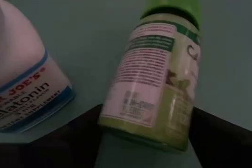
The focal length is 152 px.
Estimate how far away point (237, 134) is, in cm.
6.3
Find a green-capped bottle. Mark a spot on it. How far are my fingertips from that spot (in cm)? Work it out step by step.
Where the fingertips would meet: at (144, 111), depth ≈ 11.0 cm
Green-capped bottle: at (159, 80), depth ≈ 6.9 cm
Ahead = object depth - fingertip depth = 6.9 - 11.0 = -4.1 cm
Right of the fingertips ≈ 0.3 cm
Down from the fingertips ≈ -2.1 cm
Distance = √(ahead² + right² + down²) = √((-4.1)² + 0.3² + (-2.1)²) = 4.6 cm
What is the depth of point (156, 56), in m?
0.072
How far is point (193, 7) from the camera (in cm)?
8.6
